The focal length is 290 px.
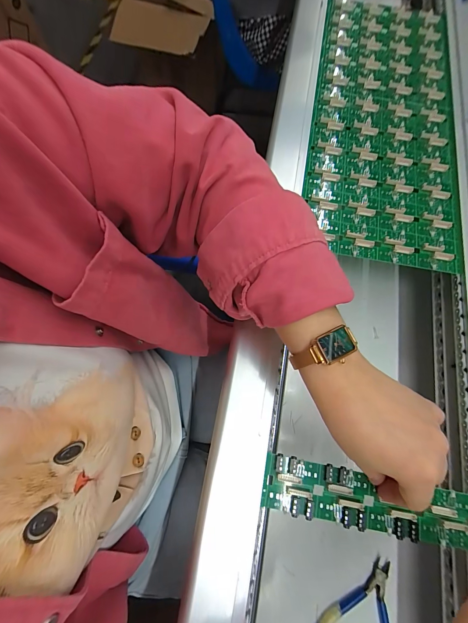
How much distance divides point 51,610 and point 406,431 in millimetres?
242

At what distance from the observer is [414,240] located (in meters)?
0.320

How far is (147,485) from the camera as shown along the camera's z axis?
29.1 cm

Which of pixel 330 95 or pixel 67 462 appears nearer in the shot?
pixel 67 462

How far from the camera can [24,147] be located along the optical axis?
14.1 cm

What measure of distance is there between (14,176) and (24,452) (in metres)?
0.145

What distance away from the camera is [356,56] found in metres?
0.421

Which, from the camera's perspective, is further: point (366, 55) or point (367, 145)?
point (366, 55)

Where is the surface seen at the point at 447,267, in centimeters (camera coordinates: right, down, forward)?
(23.4, -4.8, 31.0)

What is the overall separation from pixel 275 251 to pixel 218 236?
0.046 m

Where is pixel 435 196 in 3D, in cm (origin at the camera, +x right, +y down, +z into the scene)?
(23.9, -13.6, 33.9)

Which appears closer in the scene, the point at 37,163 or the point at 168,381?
the point at 37,163

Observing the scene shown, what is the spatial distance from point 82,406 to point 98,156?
15.9cm

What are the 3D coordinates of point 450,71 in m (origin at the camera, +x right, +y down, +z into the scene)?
(0.315, -0.348, 0.421)

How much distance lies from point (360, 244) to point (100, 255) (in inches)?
10.41

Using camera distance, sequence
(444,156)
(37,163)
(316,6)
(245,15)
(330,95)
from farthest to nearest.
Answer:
(245,15)
(316,6)
(330,95)
(444,156)
(37,163)

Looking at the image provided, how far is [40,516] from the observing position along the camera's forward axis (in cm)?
17.5

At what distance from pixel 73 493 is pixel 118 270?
0.154 meters

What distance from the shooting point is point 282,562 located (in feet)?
1.049

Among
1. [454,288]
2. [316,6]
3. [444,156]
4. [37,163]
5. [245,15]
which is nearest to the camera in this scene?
[37,163]

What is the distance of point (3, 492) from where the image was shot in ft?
0.534

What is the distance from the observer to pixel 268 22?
2.404 feet

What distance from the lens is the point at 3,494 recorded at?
0.533ft
